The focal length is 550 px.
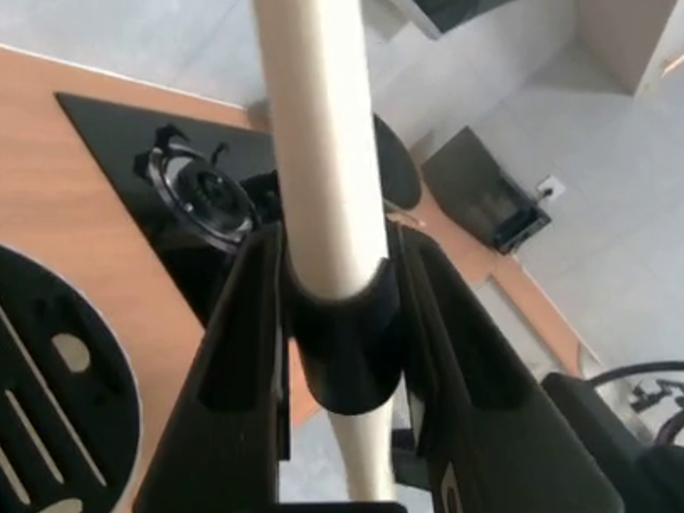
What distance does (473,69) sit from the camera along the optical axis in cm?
147.4

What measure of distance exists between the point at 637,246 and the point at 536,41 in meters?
0.68

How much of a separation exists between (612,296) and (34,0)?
1705mm

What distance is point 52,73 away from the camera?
0.64 m

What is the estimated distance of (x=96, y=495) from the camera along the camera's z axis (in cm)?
19.1

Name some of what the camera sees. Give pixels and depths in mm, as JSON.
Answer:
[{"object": "black gas cooktop", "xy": [184, 180], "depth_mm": 639}]

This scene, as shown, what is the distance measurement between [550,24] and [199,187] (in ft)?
4.14

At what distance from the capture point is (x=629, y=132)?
1.73 m

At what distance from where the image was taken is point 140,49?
2.378 ft

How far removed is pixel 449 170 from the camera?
166.7cm

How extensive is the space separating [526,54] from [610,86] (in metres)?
0.33

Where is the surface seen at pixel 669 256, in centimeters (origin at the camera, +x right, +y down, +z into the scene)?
(96.3, 0.1, 167.8)

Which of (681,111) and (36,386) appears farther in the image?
(681,111)

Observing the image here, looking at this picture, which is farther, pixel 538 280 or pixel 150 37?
pixel 538 280

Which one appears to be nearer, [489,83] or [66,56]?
[66,56]

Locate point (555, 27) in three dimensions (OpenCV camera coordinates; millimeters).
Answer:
(583, -629, 1557)

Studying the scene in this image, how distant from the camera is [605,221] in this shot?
68.52 inches

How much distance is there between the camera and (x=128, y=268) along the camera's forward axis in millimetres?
529
